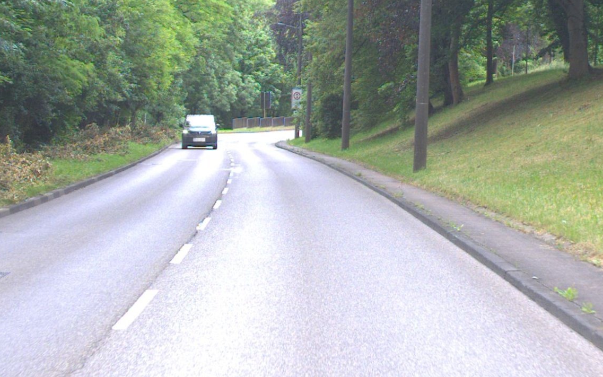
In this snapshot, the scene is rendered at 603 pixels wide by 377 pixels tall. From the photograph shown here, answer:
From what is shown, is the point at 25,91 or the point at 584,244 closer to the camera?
the point at 584,244

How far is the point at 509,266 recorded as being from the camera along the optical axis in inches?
713

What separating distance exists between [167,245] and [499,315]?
28.4 feet

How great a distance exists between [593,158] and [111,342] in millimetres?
23565

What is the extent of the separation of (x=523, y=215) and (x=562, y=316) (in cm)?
1280

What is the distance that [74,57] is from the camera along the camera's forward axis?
57730 millimetres

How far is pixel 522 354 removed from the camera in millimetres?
11904

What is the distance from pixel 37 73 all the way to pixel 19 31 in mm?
5067

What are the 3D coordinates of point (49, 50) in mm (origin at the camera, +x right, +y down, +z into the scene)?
(-6938, -3766, 50041)

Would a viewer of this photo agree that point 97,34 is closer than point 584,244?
No

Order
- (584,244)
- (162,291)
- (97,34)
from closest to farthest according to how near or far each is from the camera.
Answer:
(162,291) < (584,244) < (97,34)

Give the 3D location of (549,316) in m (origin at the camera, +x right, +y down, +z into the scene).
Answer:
(1.94, 0.99, 14.20)

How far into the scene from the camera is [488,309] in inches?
577

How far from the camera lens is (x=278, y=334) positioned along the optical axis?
13026 mm

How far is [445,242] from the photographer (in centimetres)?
2289

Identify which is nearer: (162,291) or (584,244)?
(162,291)

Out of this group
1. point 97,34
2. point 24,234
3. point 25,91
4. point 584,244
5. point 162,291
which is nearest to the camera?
point 162,291

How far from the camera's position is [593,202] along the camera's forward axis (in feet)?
81.4

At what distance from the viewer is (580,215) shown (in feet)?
77.1

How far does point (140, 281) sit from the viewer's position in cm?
1734

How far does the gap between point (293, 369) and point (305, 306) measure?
3.92 m

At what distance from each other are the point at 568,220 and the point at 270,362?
1238 cm

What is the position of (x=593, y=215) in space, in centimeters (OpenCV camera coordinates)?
(370, 33, 2291)
